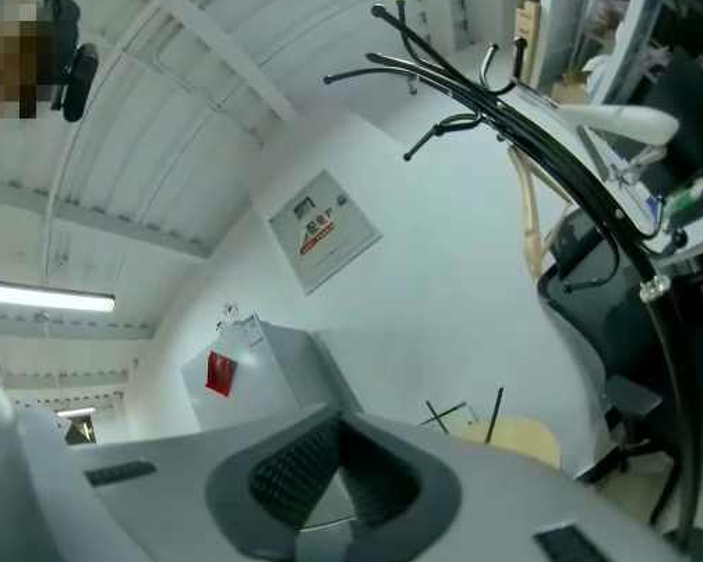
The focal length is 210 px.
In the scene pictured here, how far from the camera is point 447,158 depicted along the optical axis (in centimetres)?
95.8

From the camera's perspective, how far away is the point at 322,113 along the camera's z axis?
1.32 metres

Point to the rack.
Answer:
(520, 124)

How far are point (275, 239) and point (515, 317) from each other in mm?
1290

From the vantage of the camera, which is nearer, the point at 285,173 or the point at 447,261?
the point at 447,261

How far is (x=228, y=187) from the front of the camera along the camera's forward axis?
164.3 centimetres

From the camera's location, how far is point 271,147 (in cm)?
145.7

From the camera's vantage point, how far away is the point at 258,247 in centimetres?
153.9

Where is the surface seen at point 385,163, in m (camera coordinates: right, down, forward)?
(0.187, -0.626, 1.049)

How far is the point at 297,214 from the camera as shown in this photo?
3.927 ft

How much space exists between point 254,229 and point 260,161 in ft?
1.83

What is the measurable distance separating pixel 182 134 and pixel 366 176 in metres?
1.37

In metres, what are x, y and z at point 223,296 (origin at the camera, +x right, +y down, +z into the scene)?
(-1.097, 0.123, 1.619)

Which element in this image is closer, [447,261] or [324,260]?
[447,261]

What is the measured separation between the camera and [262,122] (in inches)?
54.20

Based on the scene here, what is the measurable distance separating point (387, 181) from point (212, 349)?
3.751 feet

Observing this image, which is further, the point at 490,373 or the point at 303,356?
the point at 303,356

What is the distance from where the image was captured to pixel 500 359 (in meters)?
0.70
